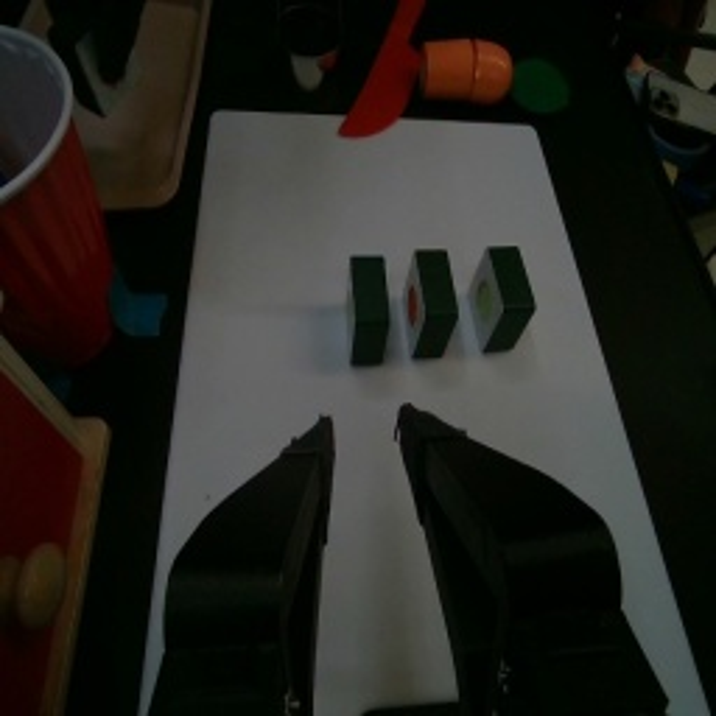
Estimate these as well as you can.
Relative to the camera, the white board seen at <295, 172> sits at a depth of 13.4 in.
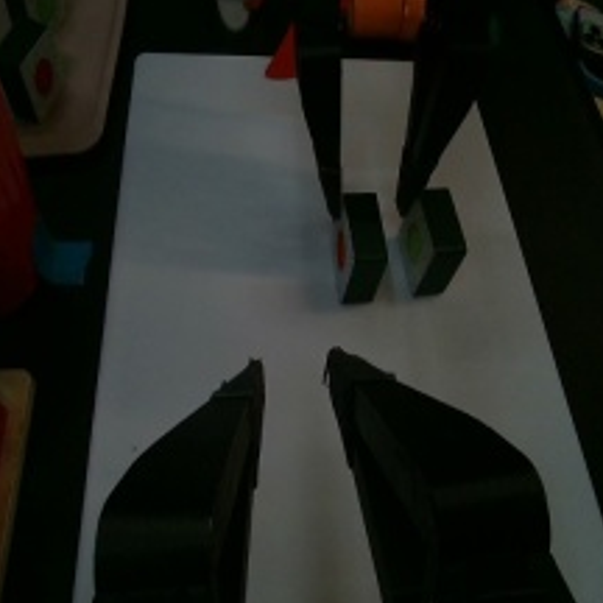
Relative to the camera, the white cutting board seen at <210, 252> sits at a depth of 11.1 in.
